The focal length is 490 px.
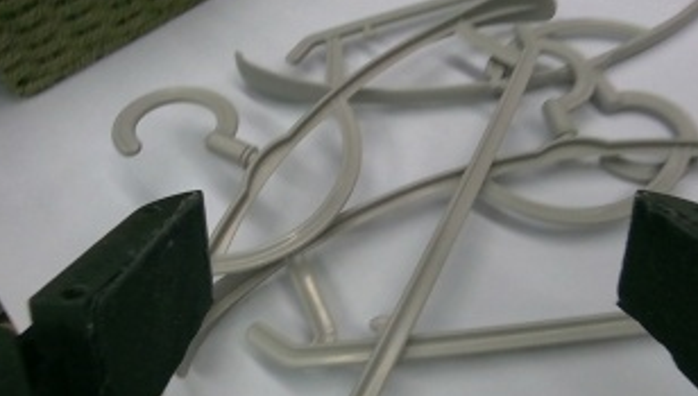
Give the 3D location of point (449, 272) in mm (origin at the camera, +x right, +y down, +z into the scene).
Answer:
(50, 37, 244)

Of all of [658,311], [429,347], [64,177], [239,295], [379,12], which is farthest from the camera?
[379,12]

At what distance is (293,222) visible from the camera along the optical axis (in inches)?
10.67

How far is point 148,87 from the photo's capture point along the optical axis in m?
0.345

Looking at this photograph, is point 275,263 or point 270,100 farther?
point 270,100

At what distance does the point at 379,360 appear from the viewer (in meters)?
0.213

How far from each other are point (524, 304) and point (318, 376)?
10.2 cm

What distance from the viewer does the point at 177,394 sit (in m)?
0.227

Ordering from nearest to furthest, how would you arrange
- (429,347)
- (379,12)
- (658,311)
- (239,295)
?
1. (658,311)
2. (429,347)
3. (239,295)
4. (379,12)

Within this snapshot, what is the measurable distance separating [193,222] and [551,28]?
0.315m

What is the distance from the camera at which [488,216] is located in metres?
0.260

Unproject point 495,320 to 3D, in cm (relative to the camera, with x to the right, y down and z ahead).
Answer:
(6.8, 5.7, 22.9)

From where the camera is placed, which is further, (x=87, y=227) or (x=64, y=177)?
(x=64, y=177)

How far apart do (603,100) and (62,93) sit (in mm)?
360

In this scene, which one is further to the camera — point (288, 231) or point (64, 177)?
point (64, 177)

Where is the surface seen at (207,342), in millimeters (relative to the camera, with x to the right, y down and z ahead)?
(-67, 69, 239)

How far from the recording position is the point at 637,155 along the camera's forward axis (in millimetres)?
266

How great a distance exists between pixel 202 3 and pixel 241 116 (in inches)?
5.34

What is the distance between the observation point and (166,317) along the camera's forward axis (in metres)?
0.080

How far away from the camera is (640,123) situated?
282mm

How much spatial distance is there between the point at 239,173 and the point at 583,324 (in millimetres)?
200

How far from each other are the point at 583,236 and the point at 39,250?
0.959 ft

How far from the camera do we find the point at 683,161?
0.255 m
